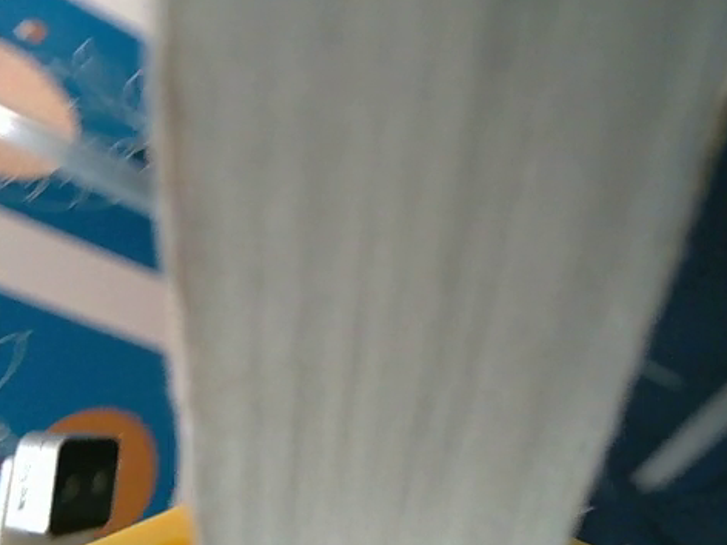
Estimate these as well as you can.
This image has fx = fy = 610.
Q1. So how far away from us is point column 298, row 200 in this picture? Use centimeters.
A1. 4 centimeters.

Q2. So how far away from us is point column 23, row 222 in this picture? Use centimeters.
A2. 84 centimeters.

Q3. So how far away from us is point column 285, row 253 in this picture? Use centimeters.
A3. 4 centimeters.

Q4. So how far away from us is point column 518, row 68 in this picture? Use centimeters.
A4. 4 centimeters.

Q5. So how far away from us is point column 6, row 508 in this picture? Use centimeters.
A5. 24 centimeters.

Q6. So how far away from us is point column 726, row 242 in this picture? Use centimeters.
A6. 26 centimeters.

